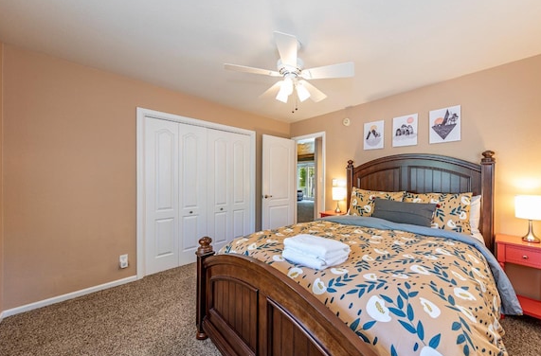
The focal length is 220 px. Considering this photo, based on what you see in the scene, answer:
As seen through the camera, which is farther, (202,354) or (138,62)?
(138,62)

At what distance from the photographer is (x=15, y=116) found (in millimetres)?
2114

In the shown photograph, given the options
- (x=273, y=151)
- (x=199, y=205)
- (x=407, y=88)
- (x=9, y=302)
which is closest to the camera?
(x=9, y=302)

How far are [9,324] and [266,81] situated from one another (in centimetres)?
329

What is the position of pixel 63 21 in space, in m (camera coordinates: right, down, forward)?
(-1.58, -1.21, 1.76)

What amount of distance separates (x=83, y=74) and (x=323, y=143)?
329 centimetres

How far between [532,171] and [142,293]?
4.10 meters

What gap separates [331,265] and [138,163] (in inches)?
102

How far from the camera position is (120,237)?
2684 millimetres

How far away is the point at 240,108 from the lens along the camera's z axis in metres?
3.66

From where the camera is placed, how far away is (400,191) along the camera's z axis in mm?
2774

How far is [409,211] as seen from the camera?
7.24 ft

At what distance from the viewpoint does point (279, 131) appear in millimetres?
4377

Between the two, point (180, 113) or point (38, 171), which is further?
point (180, 113)

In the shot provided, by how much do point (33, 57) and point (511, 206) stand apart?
4.86 m

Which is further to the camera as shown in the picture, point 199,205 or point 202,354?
point 199,205

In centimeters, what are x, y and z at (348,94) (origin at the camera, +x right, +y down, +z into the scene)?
(107, -115, 296)

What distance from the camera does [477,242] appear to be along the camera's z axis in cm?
170

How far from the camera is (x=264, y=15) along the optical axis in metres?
1.59

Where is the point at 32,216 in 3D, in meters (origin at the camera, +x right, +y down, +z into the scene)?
(-2.23, 0.36, 2.20)

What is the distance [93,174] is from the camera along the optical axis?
2.51m

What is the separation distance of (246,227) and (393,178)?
2.43 m

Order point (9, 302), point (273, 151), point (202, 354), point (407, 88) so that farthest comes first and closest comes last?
point (273, 151), point (407, 88), point (9, 302), point (202, 354)
